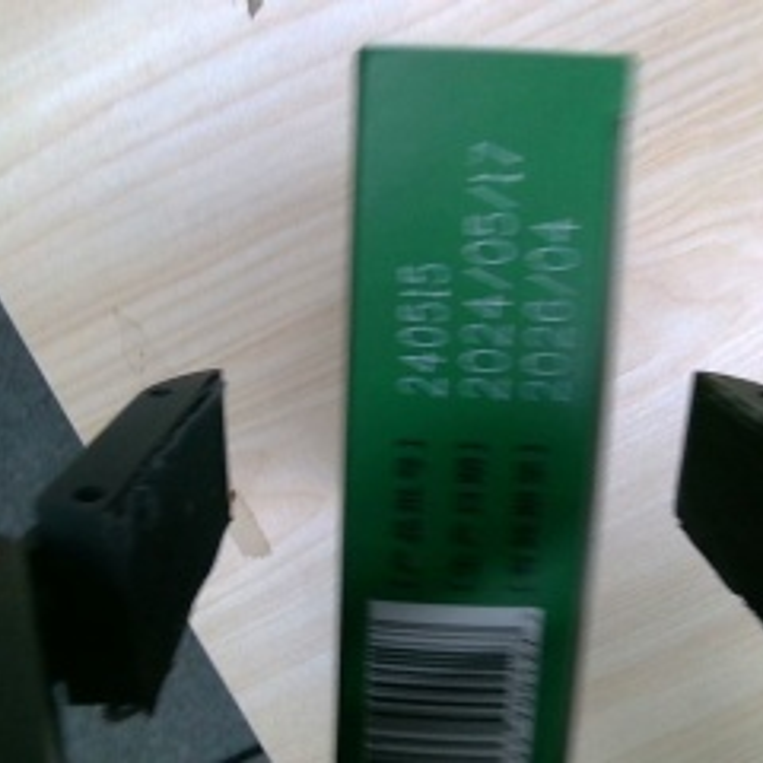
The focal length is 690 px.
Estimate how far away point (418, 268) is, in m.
0.07
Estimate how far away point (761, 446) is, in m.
0.08
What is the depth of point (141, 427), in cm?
8.2
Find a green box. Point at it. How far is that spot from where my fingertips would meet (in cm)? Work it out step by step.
Where the fingertips would meet: pixel (452, 427), depth: about 11.4 cm
Green box: pixel (491, 128), depth: about 6.6 cm
Ahead = object depth - fingertip depth = 6.6 - 11.4 = -4.8 cm
Right of the fingertips: about 0.0 cm
Down from the fingertips: about -3.2 cm
Straight-line distance = sqrt(ahead^2 + right^2 + down^2) = sqrt((-4.8)^2 + 0.0^2 + (-3.2)^2) = 5.8 cm
